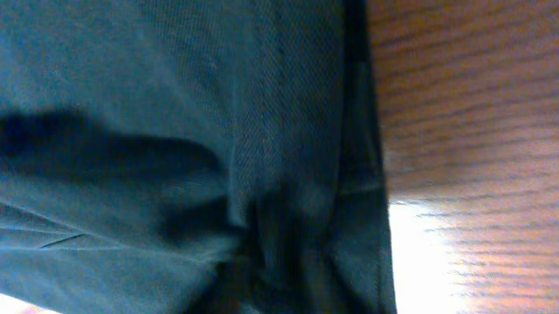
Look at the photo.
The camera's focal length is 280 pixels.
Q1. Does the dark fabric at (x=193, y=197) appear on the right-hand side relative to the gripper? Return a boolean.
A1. false

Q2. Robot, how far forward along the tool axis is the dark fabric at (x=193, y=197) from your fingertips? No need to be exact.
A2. 2 centimetres

